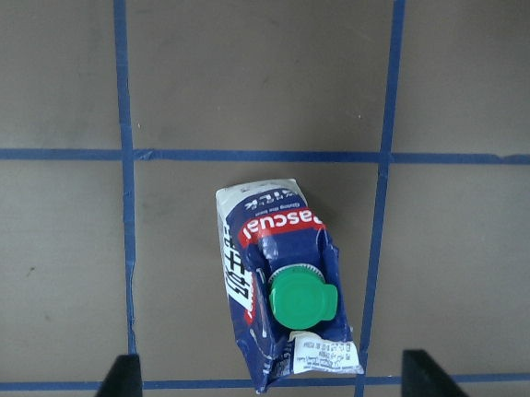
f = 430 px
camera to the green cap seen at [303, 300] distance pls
0.219 m or so.
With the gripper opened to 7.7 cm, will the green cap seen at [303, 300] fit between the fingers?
yep
